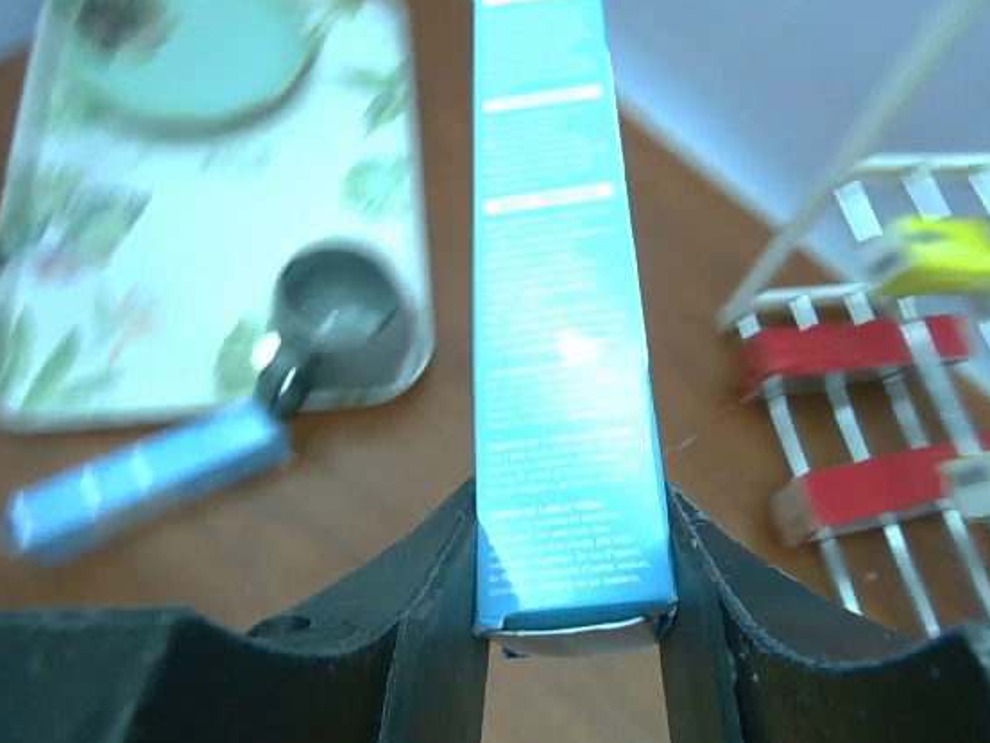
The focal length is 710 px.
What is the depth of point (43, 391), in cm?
48.9
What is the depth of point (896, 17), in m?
0.533
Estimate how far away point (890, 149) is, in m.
0.602
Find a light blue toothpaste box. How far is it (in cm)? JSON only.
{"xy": [573, 555], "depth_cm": 11.6}
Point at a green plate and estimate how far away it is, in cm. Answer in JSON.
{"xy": [176, 56], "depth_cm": 62.1}
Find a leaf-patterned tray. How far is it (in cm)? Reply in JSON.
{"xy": [147, 242], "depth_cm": 54.8}
